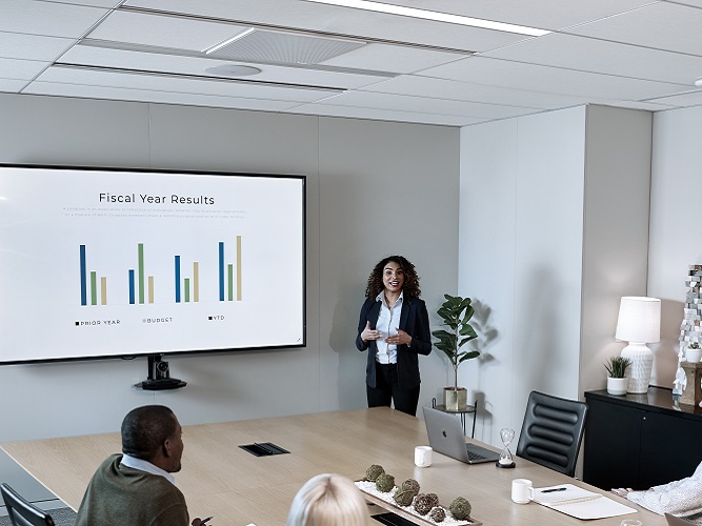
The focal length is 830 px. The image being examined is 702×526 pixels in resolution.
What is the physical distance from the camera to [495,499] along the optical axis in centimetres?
325

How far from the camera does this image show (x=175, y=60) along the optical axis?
423cm

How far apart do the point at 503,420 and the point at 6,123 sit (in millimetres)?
4065

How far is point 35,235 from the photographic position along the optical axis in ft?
17.1

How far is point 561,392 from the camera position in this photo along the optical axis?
5.77 metres

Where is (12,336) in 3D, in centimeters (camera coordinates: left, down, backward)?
(211, 46, -521)

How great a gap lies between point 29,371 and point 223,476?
234cm

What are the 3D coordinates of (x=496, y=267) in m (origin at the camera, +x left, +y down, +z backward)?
(-1.12, 0.04, -6.45)

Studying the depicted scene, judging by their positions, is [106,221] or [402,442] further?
[106,221]

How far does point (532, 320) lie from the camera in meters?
6.04

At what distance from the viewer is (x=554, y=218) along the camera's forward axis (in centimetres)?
583

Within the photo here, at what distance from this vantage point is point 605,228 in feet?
18.6

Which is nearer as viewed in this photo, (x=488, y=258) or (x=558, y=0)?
(x=558, y=0)

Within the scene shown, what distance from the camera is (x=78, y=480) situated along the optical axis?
3.56 metres

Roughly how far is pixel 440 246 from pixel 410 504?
3861mm

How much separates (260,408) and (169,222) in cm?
155

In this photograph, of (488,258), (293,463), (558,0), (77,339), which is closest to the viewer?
(558,0)

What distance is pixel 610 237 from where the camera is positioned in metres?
5.70

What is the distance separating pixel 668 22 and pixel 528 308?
301 centimetres

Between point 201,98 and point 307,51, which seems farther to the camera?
point 201,98

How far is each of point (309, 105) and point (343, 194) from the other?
2.88 feet

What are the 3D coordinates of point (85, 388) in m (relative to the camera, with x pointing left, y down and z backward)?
(1.77, 0.84, -5.56)

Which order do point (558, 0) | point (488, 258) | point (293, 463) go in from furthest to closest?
point (488, 258)
point (293, 463)
point (558, 0)
